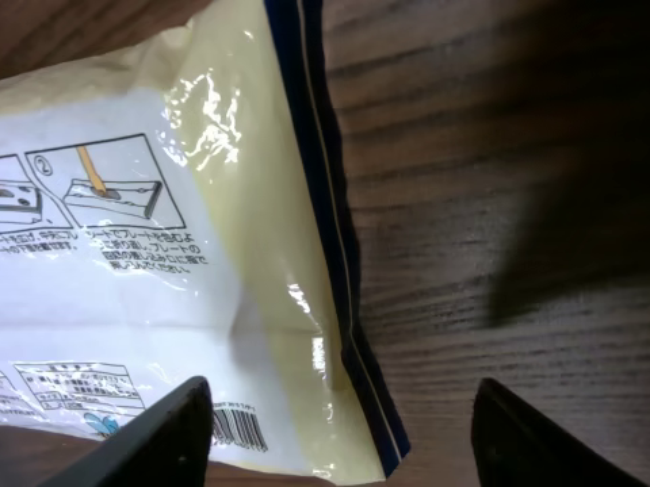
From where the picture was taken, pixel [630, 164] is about 74 millimetres away.
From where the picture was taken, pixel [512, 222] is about 88 millimetres away.
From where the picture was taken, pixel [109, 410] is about 138 millimetres away.
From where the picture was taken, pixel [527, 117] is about 76 millimetres away.
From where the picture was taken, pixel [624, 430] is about 106 millimetres away.
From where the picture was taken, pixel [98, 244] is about 103 millimetres away.
